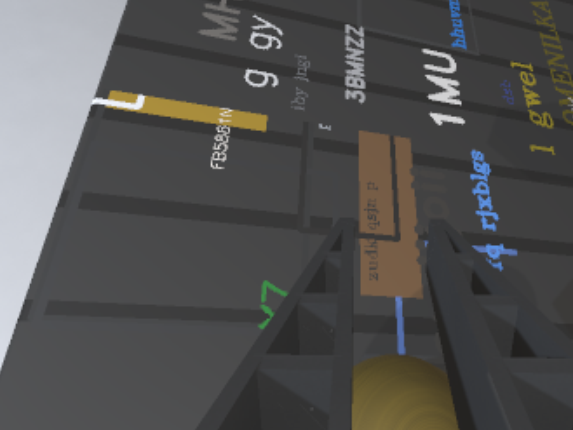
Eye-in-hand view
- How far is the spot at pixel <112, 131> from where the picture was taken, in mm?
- About 240mm.
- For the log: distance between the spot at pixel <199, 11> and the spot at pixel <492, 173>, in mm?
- About 218mm.
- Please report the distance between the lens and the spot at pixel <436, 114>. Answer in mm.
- About 283mm.
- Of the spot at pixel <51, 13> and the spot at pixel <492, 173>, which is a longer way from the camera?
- The spot at pixel <51, 13>.
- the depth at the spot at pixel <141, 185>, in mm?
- About 234mm.
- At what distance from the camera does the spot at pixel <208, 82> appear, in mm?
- About 259mm.
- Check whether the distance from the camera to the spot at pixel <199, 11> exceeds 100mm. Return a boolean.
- True
